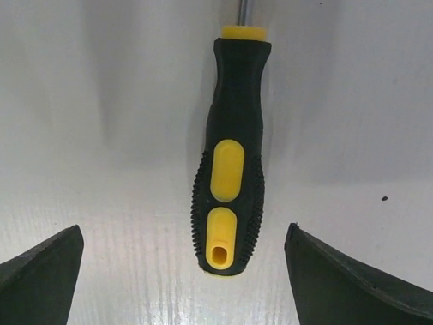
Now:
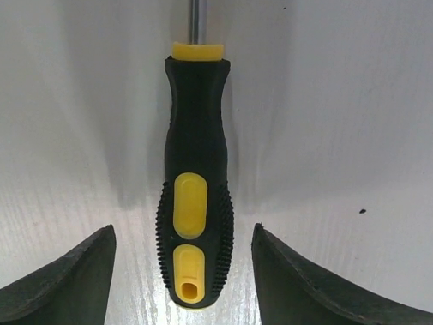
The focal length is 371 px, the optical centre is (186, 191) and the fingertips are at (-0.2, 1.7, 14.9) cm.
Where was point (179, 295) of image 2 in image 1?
[209, 260]
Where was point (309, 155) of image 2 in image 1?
[337, 141]
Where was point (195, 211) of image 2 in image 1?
[232, 175]
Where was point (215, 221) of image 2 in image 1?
[249, 187]
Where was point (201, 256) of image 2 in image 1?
[233, 220]
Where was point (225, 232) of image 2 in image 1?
[257, 199]
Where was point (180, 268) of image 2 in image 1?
[213, 232]
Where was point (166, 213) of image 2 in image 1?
[204, 178]
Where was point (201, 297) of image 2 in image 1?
[229, 262]
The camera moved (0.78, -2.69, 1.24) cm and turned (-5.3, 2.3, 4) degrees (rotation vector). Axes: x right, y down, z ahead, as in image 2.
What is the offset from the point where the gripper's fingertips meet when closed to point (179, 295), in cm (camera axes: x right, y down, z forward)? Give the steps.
Same point in image 1: (209, 260)
Lens distortion: small
With the camera's turn undone = (209, 260) rotated by (5.3, -2.3, -4) degrees = (197, 224)
Shift in y = 224 − 295 = -71 px
Pixels from centre = 224 − 191 = 33 px
Depth = (focal length × move down − pixels from centre × move ahead) / shift = (371 × (-2.69) − 33 × 1.24) / (-71) = (-997.99 − 40.92) / (-71) = -1038.91 / (-71) = 14.6 cm
Right of the camera = (x − centre x) × depth / focal length = (179 − 186) × 14.6 / 371 = -0.3 cm
Down from the camera = (y − centre y) × depth / focal length = (295 − 191) × 14.6 / 371 = 4.1 cm
From the fingertips = (right, down, depth) − fingertips = (-0.3, 4.1, 14.6) − (-0.2, 1.7, 14.9) = (-0.1, 2.4, -0.3) cm
Between the fingers? maybe
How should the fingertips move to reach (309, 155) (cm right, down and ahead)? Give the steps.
Same point in image 1: (337, 141)
Lens distortion: small
With the camera's turn undone = (337, 141) rotated by (5.3, -2.3, -4) degrees = (317, 97)
Shift in y = 97 − 155 = -58 px
Pixels from centre = 97 − 191 = -94 px
Depth = (focal length × move down − pixels from centre × move ahead) / shift = (371 × (-2.69) − (-94) × 1.24) / (-58) = (-997.99 − (-116.56)) / (-58) = -881.43 / (-58) = 15.2 cm
Right of the camera = (x − centre x) × depth / focal length = (309 − 186) × 15.2 / 371 = 5.0 cm
Down from the camera = (y − centre y) × depth / focal length = (155 − 191) × 15.2 / 371 = -1.5 cm
From the fingertips = (right, down, depth) − fingertips = (5.0, -1.5, 15.2) − (-0.2, 1.7, 14.9) = (5.2, -3.2, 0.3) cm
Between the fingers? no
